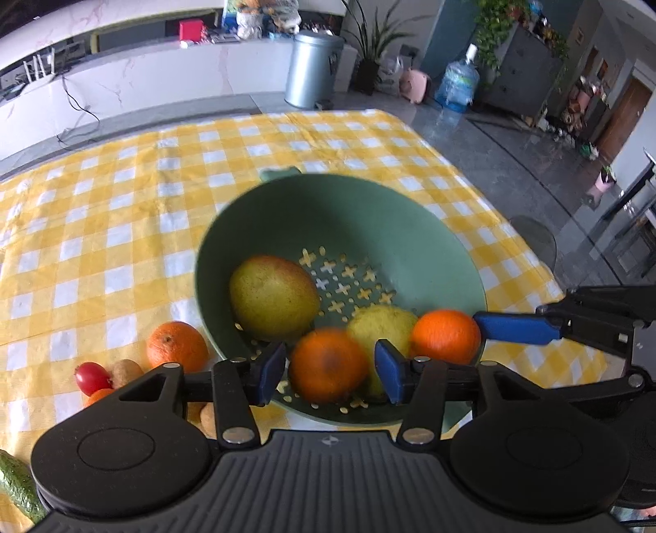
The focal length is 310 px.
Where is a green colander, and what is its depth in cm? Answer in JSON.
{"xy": [410, 230], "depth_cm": 25.7}
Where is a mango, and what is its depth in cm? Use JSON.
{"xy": [273, 297], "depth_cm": 19.7}
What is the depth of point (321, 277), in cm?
28.1
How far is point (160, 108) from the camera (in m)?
1.207
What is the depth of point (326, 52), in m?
1.174
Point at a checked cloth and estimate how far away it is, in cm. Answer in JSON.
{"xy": [123, 205], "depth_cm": 28.4}
